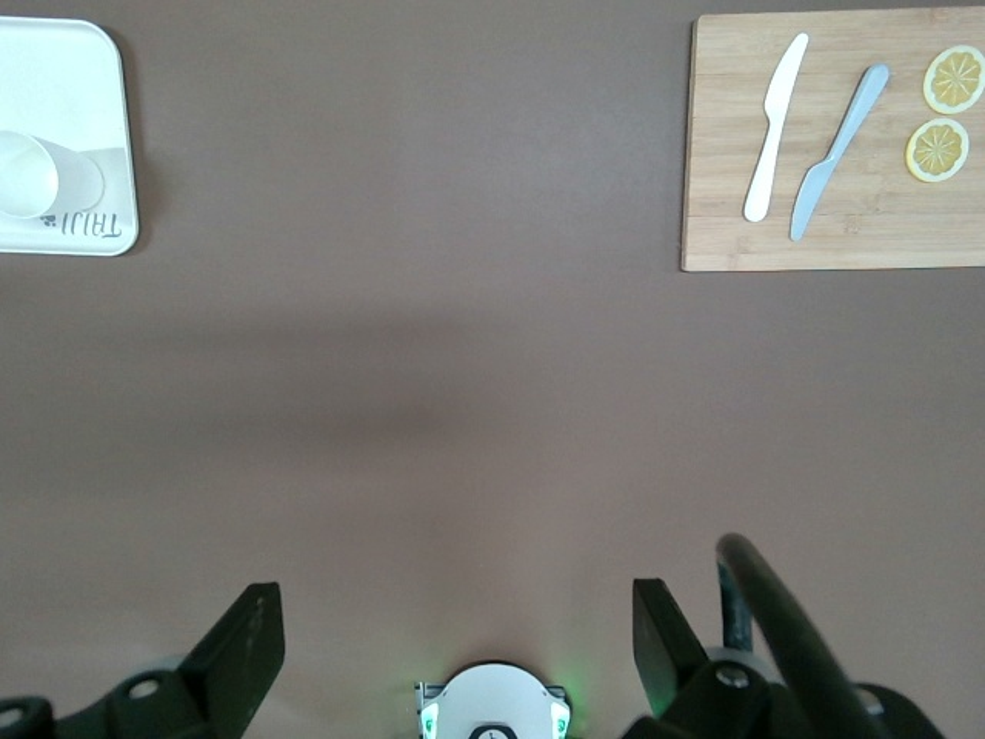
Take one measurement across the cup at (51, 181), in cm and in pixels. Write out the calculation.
Actual span ~ 6.4 cm
Edge pixels: (51, 142), (51, 213)
Apparent span = 213 - 142 = 71 px
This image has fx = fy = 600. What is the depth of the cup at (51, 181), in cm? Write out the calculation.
Distance = focal length * actual span / apparent span = 600 * 6.4 / 71 = 54.1 cm
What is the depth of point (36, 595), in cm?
72.4
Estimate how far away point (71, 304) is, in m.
0.638
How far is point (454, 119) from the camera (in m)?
0.591
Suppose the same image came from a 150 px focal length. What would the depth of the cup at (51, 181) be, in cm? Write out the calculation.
Distance = focal length * actual span / apparent span = 150 * 6.4 / 71 = 13.5 cm
